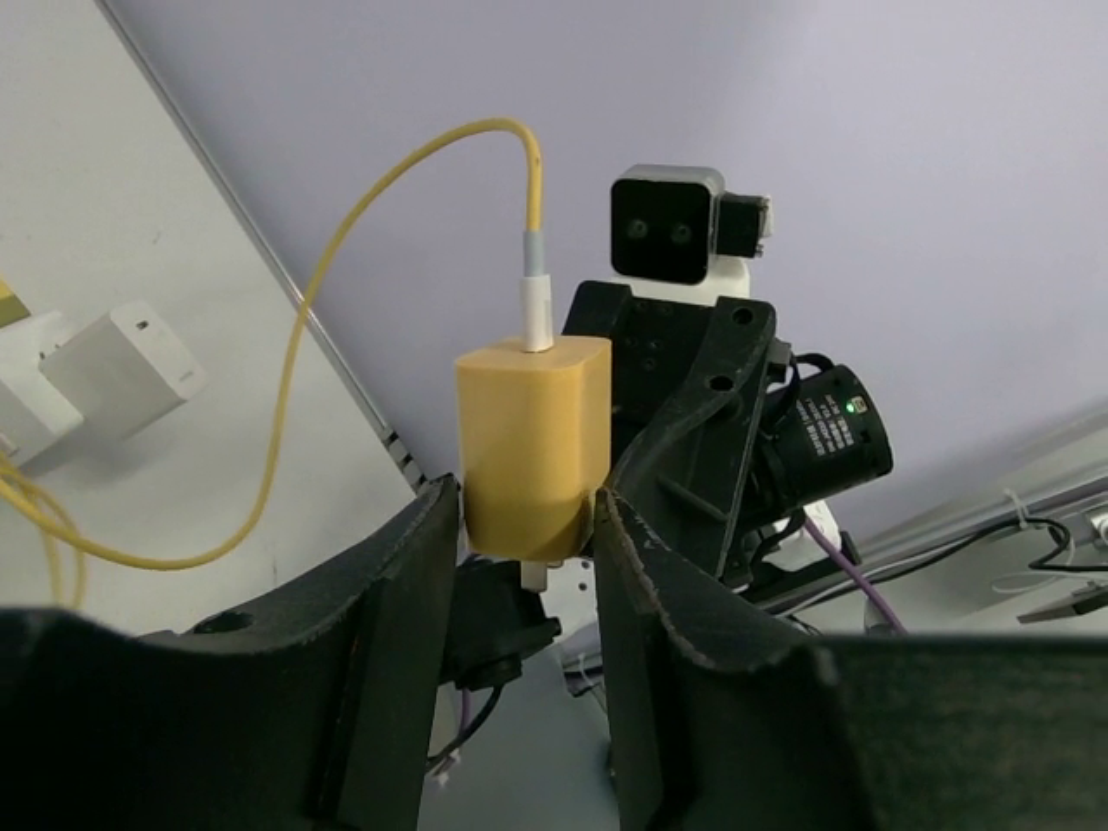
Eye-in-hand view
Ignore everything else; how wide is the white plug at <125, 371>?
Maybe 6.1 centimeters.
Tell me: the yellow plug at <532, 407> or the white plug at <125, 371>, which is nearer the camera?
That would be the yellow plug.
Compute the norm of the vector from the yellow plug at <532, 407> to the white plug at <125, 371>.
It's about 28.6 centimeters.
